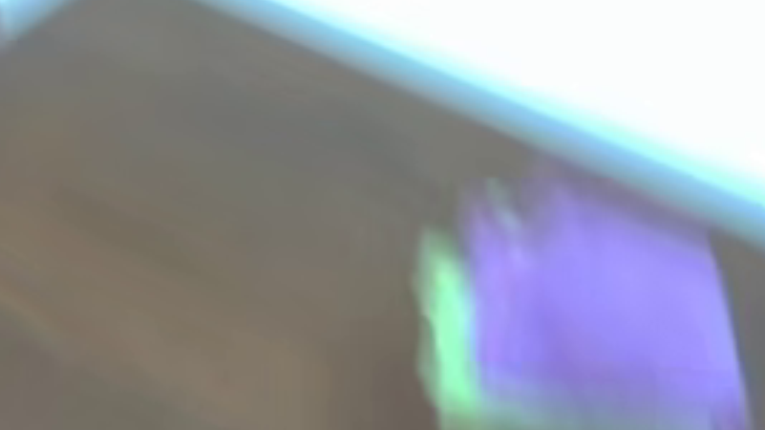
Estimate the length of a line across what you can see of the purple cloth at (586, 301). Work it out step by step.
Real span: about 13.7 cm
Edge pixels: (471, 276), (731, 333)
Span in the image = sqrt((731 - 471)^2 + (333 - 276)^2) = 266 px
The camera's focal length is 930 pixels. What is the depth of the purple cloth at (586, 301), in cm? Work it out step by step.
Distance from the camera = focal length * real span / span in the image = 930 * 13.7 / 266 = 47.9 cm
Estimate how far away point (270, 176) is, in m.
0.621
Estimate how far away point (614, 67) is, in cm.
67.0
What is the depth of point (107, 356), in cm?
53.9
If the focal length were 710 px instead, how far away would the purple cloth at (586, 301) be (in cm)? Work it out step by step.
Distance from the camera = focal length * real span / span in the image = 710 * 13.7 / 266 = 36.6 cm
